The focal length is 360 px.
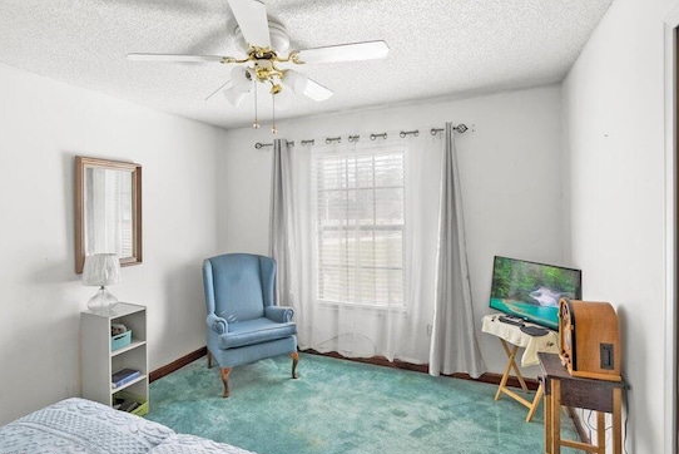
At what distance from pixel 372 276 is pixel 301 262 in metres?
0.76

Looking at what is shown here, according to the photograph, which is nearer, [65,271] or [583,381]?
[583,381]

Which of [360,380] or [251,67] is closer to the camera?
[251,67]

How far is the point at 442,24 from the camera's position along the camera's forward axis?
194 centimetres

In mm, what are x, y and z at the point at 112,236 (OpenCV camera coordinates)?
(-1869, 76, 2867)

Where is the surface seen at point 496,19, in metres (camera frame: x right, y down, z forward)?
(0.82, -1.09, 1.92)

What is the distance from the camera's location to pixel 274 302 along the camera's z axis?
3680 millimetres

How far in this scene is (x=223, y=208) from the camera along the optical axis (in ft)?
13.7

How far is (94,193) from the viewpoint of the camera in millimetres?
2732

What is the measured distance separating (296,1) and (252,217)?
107 inches

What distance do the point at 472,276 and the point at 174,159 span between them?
119 inches

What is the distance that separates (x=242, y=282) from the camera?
11.6 ft

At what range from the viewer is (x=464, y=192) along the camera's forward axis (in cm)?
328

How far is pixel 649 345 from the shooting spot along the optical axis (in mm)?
1524

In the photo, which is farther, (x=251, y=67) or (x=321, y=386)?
(x=321, y=386)

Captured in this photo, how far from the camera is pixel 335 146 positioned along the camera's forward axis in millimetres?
3666

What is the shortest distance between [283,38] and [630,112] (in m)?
1.67

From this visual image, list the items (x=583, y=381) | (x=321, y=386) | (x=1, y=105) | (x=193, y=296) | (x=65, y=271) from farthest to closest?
1. (x=193, y=296)
2. (x=321, y=386)
3. (x=65, y=271)
4. (x=1, y=105)
5. (x=583, y=381)

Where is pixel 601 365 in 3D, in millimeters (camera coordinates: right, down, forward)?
(1198, 633, 1763)

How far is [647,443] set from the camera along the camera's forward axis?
1562 millimetres

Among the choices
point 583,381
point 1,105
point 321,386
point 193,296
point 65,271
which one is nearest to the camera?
point 583,381

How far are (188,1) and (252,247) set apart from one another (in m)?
2.80

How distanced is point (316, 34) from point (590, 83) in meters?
1.62
